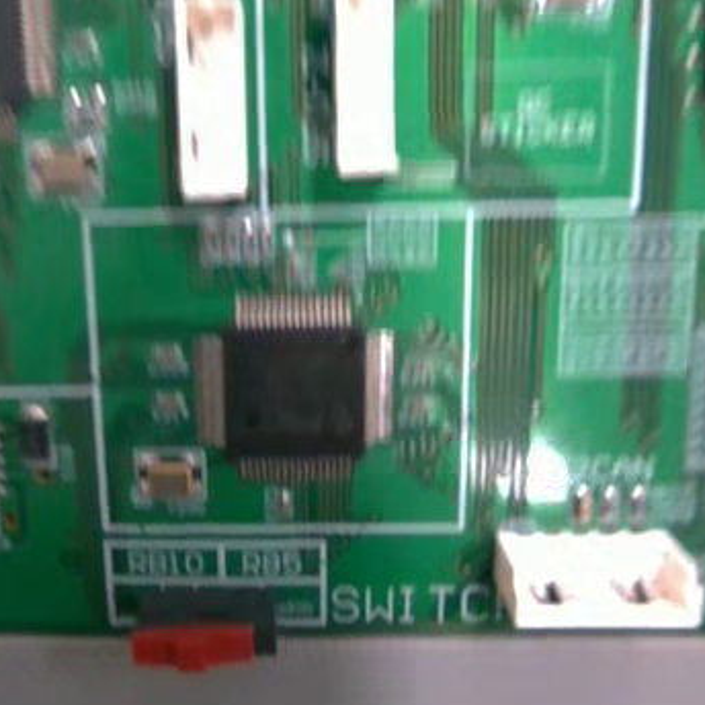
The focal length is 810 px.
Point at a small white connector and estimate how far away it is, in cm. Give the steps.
Position in the image: (603, 581)
Edge pixels: (496, 579), (699, 579)
Size in pixels = 699 − 496 = 203 px
Real size ≈ 1.3 cm
Distance from the camera = focal length × real size ÷ size in pixels = 810 × 1.3 ÷ 203 = 5.2 cm
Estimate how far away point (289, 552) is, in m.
0.060
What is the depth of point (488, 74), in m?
0.052
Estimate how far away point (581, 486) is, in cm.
5.8
